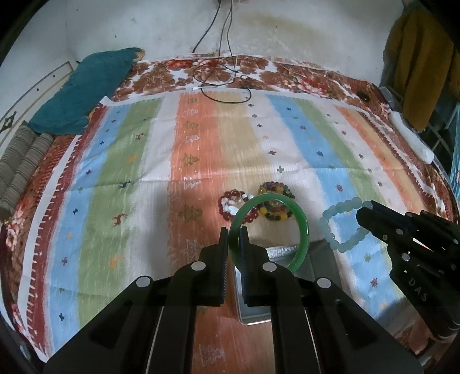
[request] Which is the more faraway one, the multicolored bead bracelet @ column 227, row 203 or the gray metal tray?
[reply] The multicolored bead bracelet, it's more distant.
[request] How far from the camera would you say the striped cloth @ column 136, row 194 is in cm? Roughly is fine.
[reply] The striped cloth @ column 136, row 194 sits about 31 centimetres away.
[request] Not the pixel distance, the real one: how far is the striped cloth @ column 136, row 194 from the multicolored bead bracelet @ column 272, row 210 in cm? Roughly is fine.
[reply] I'd say 26 centimetres.
